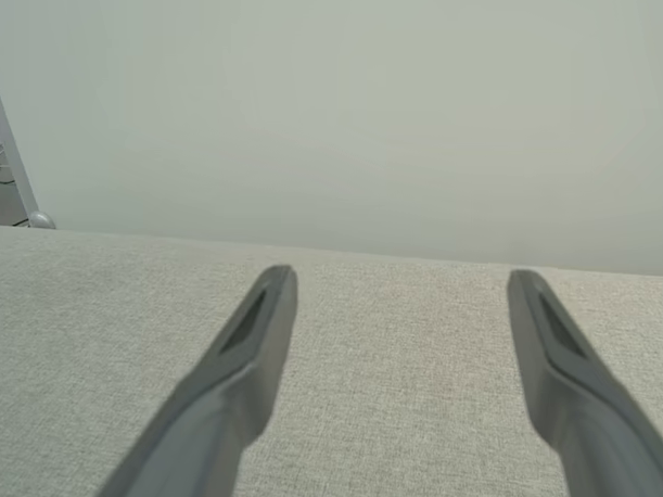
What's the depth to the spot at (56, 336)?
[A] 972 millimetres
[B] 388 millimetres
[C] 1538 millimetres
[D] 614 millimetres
[B] 388 millimetres
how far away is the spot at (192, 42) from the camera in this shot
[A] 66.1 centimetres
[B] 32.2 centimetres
[A] 66.1 centimetres
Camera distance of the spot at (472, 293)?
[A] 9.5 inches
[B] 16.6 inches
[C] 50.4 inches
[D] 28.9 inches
[B] 16.6 inches
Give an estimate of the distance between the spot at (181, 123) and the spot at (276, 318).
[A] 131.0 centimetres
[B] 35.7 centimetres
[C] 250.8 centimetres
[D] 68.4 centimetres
[D] 68.4 centimetres
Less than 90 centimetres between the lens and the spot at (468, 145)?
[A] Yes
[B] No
[A] Yes
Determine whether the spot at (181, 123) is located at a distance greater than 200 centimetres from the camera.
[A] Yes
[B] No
[B] No
